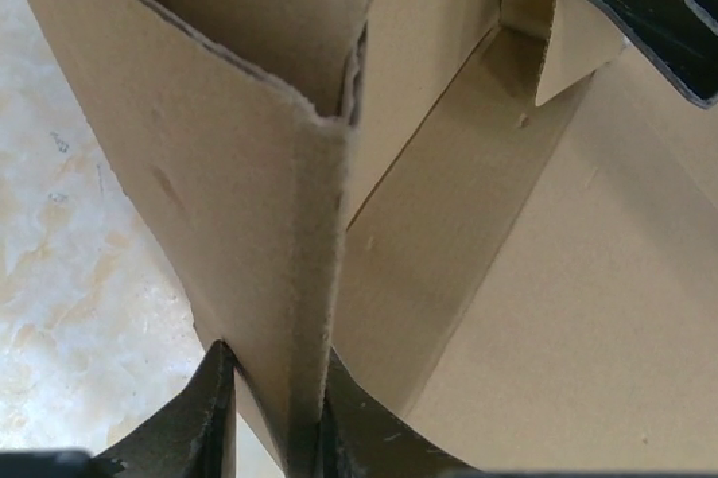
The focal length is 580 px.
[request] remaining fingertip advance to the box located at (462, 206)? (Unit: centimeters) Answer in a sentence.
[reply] The approach-axis offset between the TCP and the box located at (462, 206) is 10.5 cm.
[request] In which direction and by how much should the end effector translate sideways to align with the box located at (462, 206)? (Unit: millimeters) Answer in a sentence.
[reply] Taken left-right from the claw, the box located at (462, 206) is located 81 mm to the right.
